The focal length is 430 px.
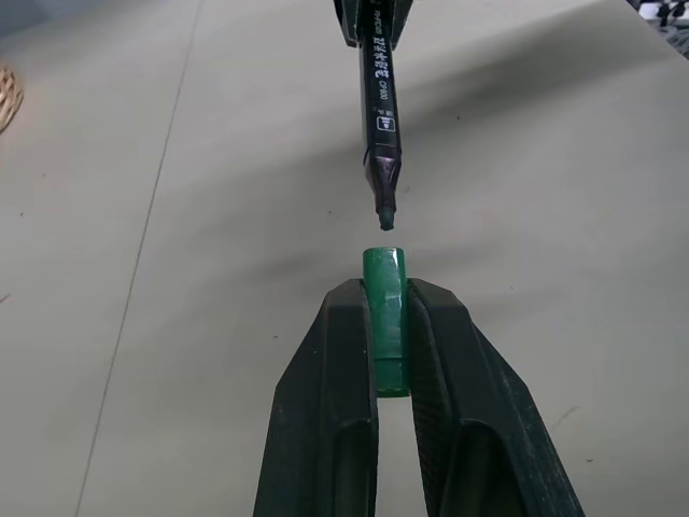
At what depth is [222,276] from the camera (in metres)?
0.25

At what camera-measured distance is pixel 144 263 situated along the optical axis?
28.0 centimetres

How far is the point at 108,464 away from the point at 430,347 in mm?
207

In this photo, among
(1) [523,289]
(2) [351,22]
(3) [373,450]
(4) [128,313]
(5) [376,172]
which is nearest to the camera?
(3) [373,450]

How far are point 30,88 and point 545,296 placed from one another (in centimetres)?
62.4

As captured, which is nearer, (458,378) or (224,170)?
(458,378)

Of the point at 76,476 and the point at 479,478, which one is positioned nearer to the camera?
the point at 479,478

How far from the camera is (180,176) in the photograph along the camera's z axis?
32.1cm

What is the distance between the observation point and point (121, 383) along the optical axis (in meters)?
0.23

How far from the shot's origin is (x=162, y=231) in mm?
293

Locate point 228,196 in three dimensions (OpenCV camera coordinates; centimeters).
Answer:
(-7.9, -4.4, 29.0)

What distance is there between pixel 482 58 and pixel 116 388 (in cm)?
30.9

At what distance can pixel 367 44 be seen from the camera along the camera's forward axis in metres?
0.13

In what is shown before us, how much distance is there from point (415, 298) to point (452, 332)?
0.049ft

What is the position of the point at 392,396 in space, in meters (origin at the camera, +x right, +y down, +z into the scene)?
(0.010, 0.029, 0.089)

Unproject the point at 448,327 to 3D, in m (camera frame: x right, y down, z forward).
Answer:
(0.018, 0.012, 0.075)

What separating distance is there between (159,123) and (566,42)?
1.073 ft

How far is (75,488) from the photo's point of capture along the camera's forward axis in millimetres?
206

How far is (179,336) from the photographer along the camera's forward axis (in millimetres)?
237

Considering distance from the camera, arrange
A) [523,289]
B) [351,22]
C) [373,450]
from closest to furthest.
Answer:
1. [373,450]
2. [351,22]
3. [523,289]

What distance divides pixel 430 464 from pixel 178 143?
341 millimetres

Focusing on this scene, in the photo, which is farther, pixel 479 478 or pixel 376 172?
pixel 376 172

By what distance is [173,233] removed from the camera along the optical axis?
28.7 cm
